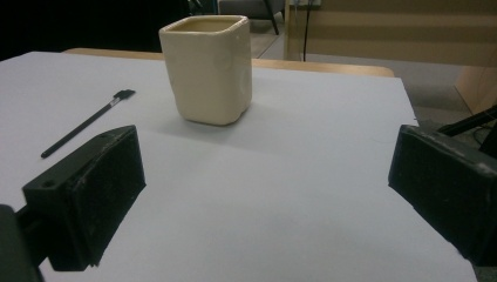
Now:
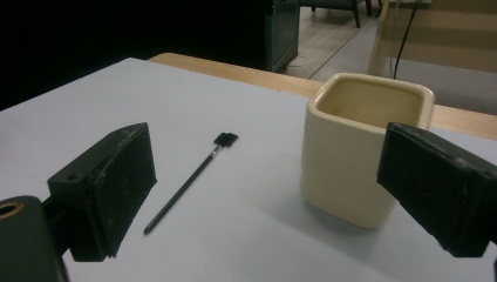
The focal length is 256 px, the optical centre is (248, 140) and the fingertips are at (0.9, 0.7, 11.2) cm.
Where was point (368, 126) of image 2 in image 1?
[205, 32]
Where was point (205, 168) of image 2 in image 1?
[103, 114]
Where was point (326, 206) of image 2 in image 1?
[196, 116]
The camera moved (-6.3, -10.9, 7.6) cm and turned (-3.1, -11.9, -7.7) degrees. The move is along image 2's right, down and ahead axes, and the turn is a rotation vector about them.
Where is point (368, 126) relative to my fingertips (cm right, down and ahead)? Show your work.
Same point in image 1: (205, 32)
Lens distortion: small
With the camera's turn undone = (205, 32) rotated by (3.1, 11.9, 7.7) degrees = (274, 15)
Shift in y = 15 − 126 = -111 px
Pixels from centre = 15 − 140 = -125 px
Depth = (focal length × move down − pixels from centre × move ahead) ÷ shift = (256 × (-10.9) − (-125) × 7.6) ÷ (-111) = (-2790.4 − (-950)) ÷ (-111) = -1840.4 ÷ (-111) = 16.6 cm
Right of the camera = (x − centre x) × depth ÷ focal length = (368 − 248) × 16.6 ÷ 256 = 7.8 cm
Down from the camera = (y − centre y) × depth ÷ focal length = (126 − 140) × 16.6 ÷ 256 = -0.9 cm
Offset = (right, down, depth) − fingertips = (7.8, -0.9, 16.6) − (0.9, 0.7, 11.2) = (6.9, -1.6, 5.4) cm
Is that point where the fingertips would close? no
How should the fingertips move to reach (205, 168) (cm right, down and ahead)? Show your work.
Same point in image 1: (103, 114)
Lens distortion: small
With the camera's turn undone = (103, 114) rotated by (3.1, 11.9, 7.7) degrees = (171, 88)
Shift in y = 88 − 168 = -80 px
Pixels from centre = 88 − 140 = -52 px
Depth = (focal length × move down − pixels from centre × move ahead) ÷ shift = (256 × (-10.9) − (-52) × 7.6) ÷ (-80) = (-2790.4 − (-395.2)) ÷ (-80) = -2395.2 ÷ (-80) = 29.9 cm
Right of the camera = (x − centre x) × depth ÷ focal length = (205 − 248) × 29.9 ÷ 256 = -5.0 cm
Down from the camera = (y − centre y) × depth ÷ focal length = (168 − 140) × 29.9 ÷ 256 = 3.3 cm
Offset = (right, down, depth) − fingertips = (-5.0, 3.3, 29.9) − (0.9, 0.7, 11.2) = (-5.9, 2.6, 18.7) cm
Is that point where the fingertips would close? no
